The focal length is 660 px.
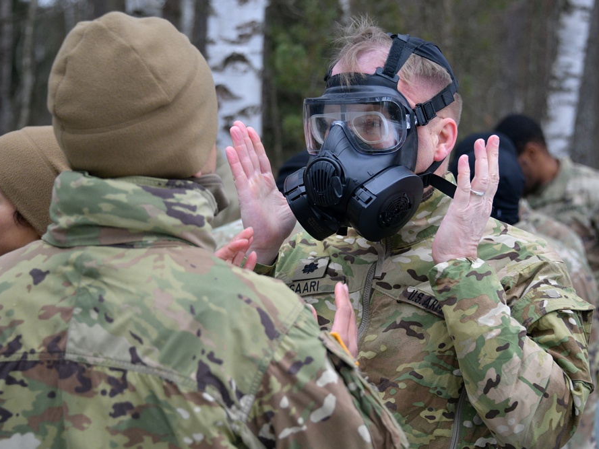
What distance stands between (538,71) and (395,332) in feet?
46.4

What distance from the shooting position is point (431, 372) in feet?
6.86

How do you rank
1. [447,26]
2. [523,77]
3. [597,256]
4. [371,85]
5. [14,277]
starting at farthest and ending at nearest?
[523,77]
[447,26]
[597,256]
[371,85]
[14,277]

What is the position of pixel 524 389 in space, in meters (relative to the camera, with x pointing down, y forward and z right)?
(0.48, 1.90, 0.65)

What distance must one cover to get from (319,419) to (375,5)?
23.2 ft

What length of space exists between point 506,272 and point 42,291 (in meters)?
1.42

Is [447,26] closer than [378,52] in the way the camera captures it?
No

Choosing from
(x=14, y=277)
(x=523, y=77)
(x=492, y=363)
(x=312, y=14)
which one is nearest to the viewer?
(x=14, y=277)

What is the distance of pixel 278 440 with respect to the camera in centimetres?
149

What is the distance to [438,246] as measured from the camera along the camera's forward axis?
207 cm

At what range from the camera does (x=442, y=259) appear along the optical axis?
81.1 inches

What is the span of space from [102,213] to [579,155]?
27.4 feet

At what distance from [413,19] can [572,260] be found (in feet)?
19.4

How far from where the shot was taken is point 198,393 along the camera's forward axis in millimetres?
1452

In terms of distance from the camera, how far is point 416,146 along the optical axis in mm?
2253

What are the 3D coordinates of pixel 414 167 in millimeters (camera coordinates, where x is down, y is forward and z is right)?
(-196, 2255, 395)

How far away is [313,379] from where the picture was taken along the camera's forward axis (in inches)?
58.4

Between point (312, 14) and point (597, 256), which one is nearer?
point (597, 256)

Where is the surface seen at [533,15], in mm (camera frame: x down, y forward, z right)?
(-5003, 15704, 5600)

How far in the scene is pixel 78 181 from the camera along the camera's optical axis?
60.9 inches

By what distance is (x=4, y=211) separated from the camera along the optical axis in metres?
2.35

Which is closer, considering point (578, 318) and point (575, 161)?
point (578, 318)

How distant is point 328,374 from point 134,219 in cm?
57
